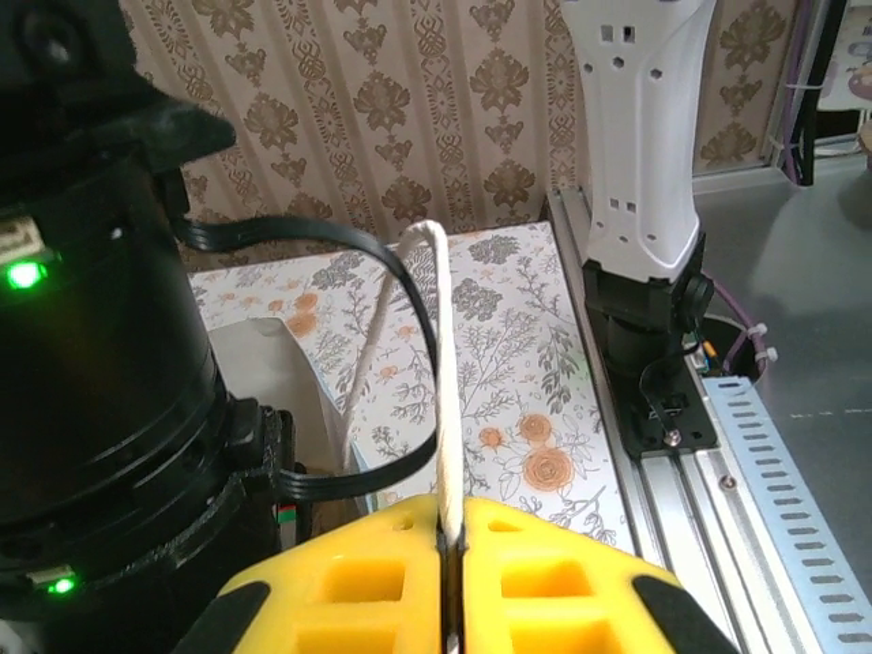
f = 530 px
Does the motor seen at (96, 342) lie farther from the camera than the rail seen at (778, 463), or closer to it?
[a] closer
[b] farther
a
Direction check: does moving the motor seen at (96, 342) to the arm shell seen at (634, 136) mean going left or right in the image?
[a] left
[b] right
b
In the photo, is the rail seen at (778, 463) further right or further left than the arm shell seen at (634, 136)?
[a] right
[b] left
a
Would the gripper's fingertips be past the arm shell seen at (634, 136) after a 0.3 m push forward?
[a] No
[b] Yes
b
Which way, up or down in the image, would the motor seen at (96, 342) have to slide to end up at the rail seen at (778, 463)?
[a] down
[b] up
a
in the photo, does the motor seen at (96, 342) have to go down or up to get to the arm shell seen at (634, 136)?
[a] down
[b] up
b
